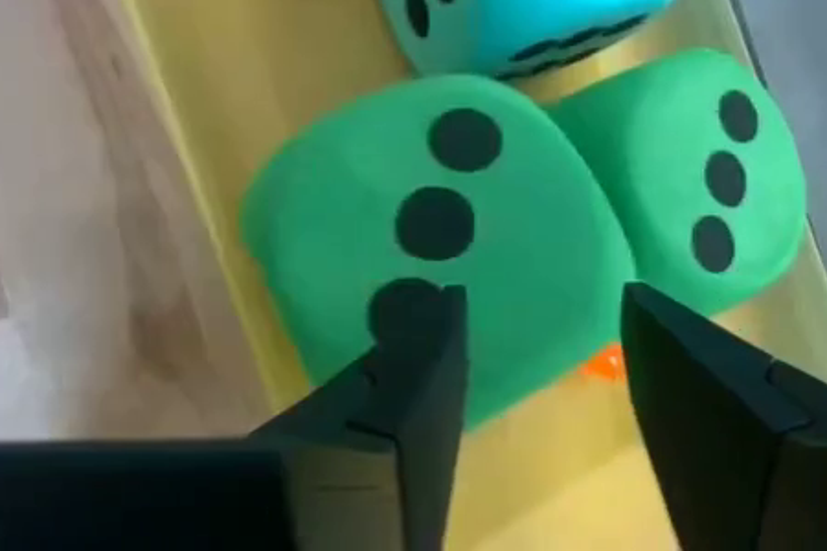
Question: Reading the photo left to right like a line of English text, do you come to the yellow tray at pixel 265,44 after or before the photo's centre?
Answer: before

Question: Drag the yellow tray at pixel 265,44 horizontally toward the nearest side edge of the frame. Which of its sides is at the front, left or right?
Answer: left

